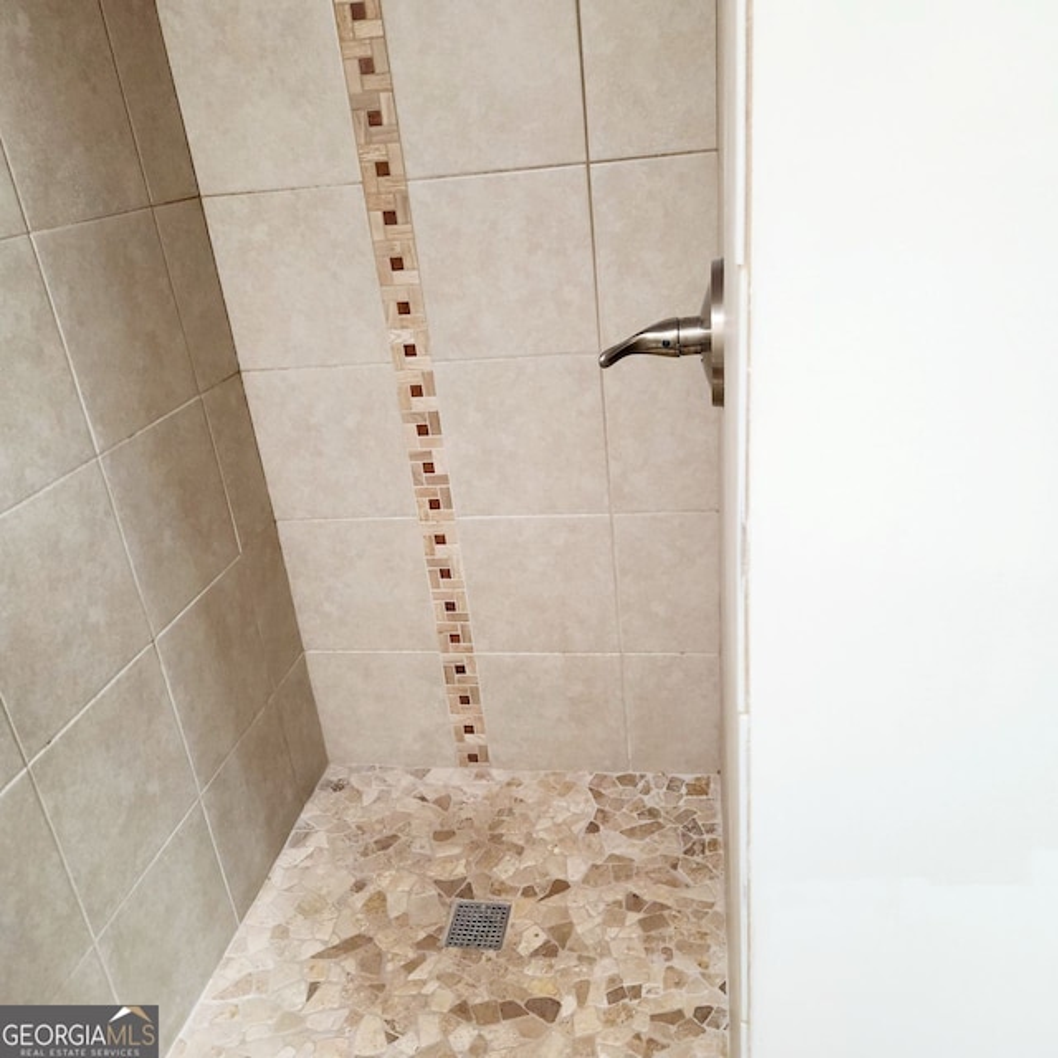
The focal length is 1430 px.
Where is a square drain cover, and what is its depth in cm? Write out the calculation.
Pixel: (478, 924)
Opposite edges: (445, 934), (509, 915)
Span in pixels = √((509 − 445)² + (934 − 915)²) = 67 px
Real span ≈ 11.0 cm
Depth = focal length × real span ÷ span in pixels = 1430 × 11.0 ÷ 67 = 234.8 cm
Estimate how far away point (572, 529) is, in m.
2.441
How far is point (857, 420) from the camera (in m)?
1.228
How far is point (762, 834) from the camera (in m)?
1.336
